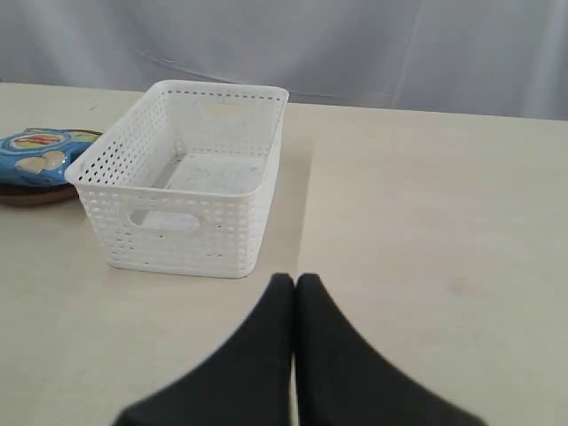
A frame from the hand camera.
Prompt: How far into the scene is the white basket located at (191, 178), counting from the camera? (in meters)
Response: 0.484 m

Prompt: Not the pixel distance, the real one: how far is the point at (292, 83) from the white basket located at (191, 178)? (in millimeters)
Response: 622 mm

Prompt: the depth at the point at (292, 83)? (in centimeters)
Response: 104.1 cm

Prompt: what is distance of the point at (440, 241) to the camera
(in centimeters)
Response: 41.3 cm

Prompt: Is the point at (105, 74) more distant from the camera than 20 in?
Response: Yes

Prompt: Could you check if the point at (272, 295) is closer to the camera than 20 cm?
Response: Yes

